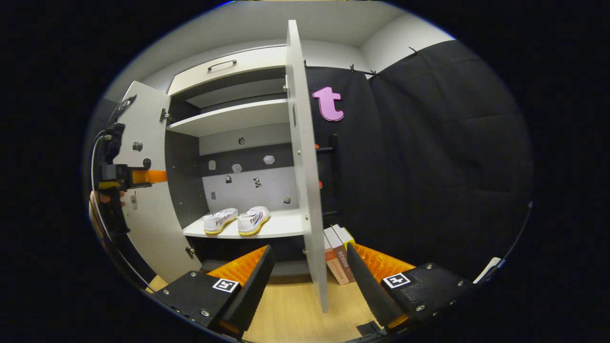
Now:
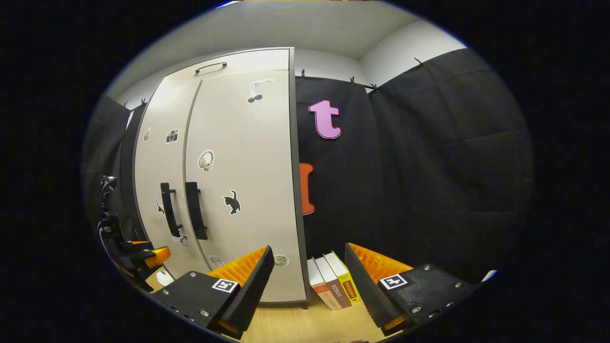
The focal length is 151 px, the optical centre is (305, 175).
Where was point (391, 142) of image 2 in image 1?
[392, 124]
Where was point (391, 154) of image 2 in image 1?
[393, 135]
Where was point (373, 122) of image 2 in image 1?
[374, 106]
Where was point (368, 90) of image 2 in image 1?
[368, 76]
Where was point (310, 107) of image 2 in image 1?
[313, 94]
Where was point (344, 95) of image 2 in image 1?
[345, 81]
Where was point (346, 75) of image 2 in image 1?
[346, 62]
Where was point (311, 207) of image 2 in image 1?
[320, 183]
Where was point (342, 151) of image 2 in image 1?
[346, 132]
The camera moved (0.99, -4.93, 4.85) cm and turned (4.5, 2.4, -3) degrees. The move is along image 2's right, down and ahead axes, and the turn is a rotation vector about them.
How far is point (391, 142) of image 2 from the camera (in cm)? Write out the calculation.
Match in image 1: (392, 124)
Lens distortion: too large to triangulate
Depth by eye ≈ 86.4 cm
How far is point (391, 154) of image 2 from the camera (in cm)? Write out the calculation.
Match in image 1: (393, 135)
Lens distortion: too large to triangulate
Depth by eye ≈ 86.5 cm
